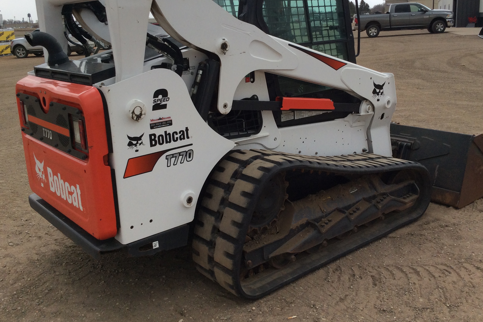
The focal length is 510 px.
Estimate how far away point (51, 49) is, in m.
3.466
